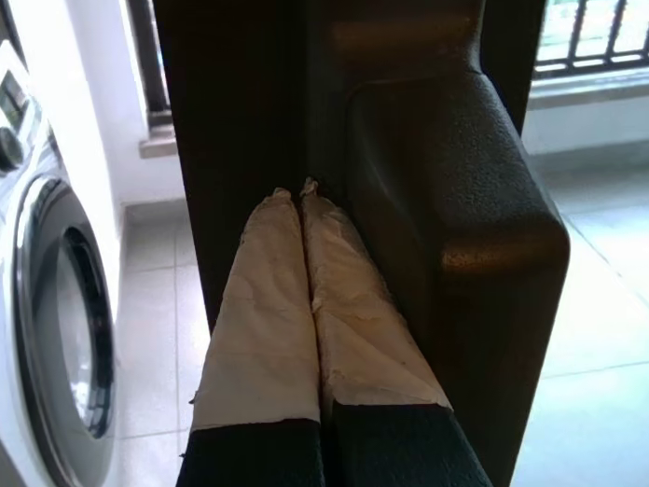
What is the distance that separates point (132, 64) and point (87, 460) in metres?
1.238

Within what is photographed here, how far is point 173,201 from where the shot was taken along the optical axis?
6.501 feet

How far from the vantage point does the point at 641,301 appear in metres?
1.673

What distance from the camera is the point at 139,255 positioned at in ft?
6.075

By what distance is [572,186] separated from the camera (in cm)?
204.6

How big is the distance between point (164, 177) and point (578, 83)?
1.377m

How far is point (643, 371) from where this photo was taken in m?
1.500

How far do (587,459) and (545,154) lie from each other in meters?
1.107

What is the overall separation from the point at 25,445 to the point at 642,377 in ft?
4.399

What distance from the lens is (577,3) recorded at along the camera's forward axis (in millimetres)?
2036

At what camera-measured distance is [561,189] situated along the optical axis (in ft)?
6.696

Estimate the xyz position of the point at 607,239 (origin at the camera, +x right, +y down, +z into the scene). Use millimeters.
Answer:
(805, -11, 1856)

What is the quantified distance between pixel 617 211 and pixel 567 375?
0.697m

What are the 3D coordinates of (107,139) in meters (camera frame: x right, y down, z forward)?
(-0.677, -0.325, 1.834)

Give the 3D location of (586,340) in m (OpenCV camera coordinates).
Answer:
(0.635, 0.237, 1.571)

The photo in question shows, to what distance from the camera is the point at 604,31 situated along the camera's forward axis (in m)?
2.117

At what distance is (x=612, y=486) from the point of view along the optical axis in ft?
4.208
